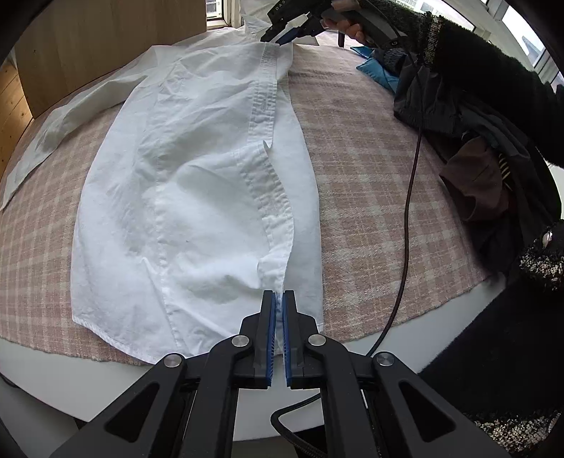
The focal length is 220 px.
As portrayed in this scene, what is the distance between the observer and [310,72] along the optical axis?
0.290 m

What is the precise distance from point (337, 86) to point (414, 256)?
10.56 inches

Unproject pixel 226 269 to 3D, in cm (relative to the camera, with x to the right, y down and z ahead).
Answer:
(-3.8, 2.7, 14.4)

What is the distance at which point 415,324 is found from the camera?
0.536 feet

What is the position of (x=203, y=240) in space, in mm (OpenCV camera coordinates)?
(-58, 8, 154)

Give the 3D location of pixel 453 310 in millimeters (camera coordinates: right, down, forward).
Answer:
(187, 86, 171)

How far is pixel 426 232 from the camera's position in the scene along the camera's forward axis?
201mm

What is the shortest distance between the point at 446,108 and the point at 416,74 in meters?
0.075

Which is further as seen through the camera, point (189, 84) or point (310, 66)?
point (310, 66)

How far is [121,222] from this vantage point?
0.507 feet

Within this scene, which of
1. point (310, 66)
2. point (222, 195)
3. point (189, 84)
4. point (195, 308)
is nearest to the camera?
point (195, 308)

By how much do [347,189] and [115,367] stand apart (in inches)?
10.83

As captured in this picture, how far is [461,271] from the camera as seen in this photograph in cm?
19.0

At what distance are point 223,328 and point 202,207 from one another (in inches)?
3.66

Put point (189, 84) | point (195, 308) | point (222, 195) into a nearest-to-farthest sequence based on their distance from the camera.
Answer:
point (195, 308) → point (222, 195) → point (189, 84)

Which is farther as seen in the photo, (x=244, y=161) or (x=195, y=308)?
(x=244, y=161)

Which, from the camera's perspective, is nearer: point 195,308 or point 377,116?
point 195,308

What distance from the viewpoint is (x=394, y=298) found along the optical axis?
0.171m

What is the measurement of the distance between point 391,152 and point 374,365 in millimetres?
252

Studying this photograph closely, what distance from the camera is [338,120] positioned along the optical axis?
245 mm

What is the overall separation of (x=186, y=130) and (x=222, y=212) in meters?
0.098

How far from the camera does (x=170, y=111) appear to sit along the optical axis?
0.200m

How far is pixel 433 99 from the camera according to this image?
0.670 ft
